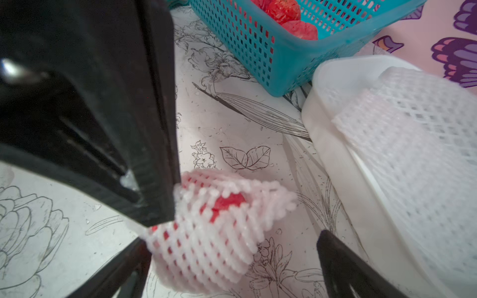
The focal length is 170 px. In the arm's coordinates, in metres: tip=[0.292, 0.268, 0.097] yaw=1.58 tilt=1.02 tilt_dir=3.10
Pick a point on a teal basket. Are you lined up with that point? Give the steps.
Teal basket: at (280, 58)
Spot straight below the gripper: (235, 241)
Error right in the picture ≈ 0.052 m
Error up in the picture ≈ 0.174 m
Picture right, in the arm's axes = (cos(yaw), sin(yaw)) = (cos(1.58), sin(1.58)) = (-0.009, 1.000)
Picture up, in the arm's axes = (-sin(yaw), cos(yaw)) = (-1.000, -0.009)
Move = error right · picture right + error up · picture up = 0.052 · (-0.009, 1.000) + 0.174 · (-1.000, -0.009) = (-0.174, 0.050) m
Target = tip + move = (0.292, 0.268) + (-0.174, 0.050) = (0.118, 0.318) m
Distance to move = √((-0.174)² + 0.050²) = 0.181 m
Lined up (within 0.02 m)? 0.181 ≥ 0.02, so no
